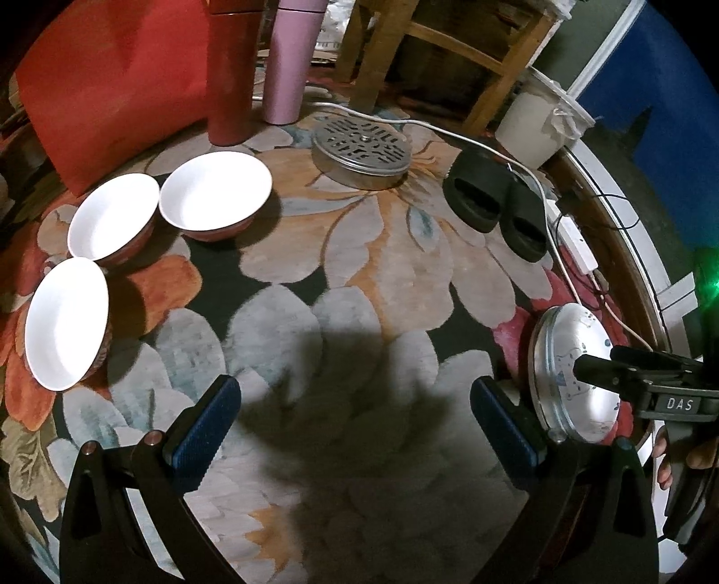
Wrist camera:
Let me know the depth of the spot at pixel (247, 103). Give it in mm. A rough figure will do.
271 millimeters
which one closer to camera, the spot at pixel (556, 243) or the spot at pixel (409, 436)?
the spot at pixel (409, 436)
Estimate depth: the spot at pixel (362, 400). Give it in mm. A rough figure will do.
222 millimeters
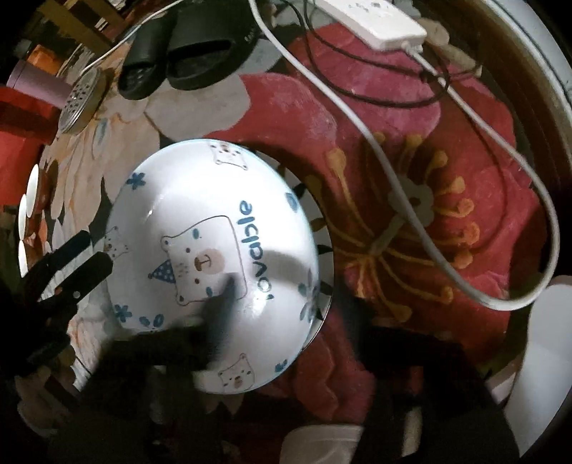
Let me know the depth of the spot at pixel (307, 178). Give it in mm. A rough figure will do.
179 millimeters
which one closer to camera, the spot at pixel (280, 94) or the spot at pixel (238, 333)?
the spot at pixel (238, 333)
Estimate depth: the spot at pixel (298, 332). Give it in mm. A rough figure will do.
117 millimeters
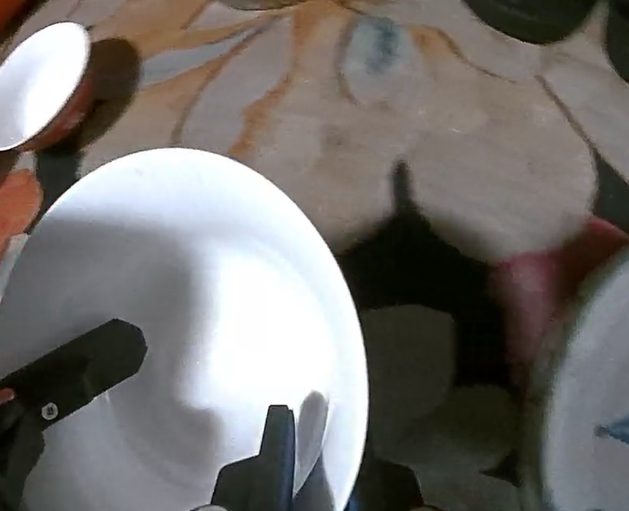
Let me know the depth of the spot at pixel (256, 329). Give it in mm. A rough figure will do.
134 millimeters
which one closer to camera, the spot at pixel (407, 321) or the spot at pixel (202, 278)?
the spot at pixel (202, 278)
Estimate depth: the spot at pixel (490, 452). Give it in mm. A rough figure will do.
221 millimeters
